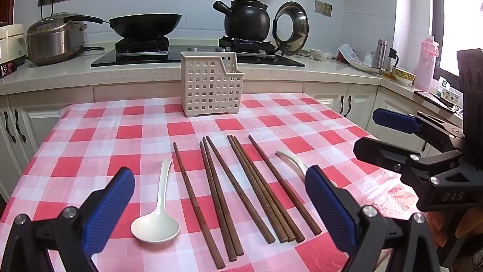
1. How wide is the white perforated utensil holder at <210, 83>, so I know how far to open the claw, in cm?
15.0 cm
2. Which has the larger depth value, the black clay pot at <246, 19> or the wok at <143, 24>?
the black clay pot
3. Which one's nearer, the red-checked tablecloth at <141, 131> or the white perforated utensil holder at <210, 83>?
the red-checked tablecloth
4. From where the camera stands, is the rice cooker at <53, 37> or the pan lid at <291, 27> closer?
the rice cooker
